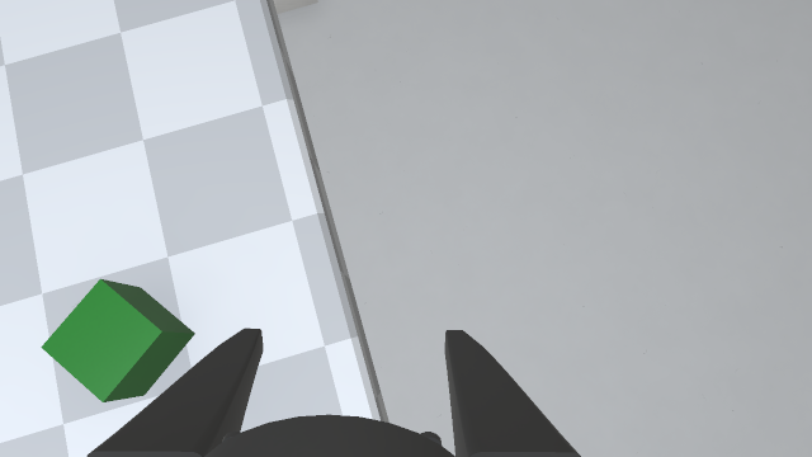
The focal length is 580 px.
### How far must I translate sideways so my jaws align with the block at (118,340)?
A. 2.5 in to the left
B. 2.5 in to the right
A. 2.5 in to the left

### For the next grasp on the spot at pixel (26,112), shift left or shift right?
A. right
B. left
B. left

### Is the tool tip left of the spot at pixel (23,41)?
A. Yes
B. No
B. No

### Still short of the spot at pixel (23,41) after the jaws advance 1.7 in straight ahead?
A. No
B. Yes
B. Yes

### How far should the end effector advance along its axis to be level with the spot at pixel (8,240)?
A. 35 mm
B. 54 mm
A. 35 mm

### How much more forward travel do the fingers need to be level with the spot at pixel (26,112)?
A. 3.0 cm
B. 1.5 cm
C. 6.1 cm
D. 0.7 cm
C. 6.1 cm

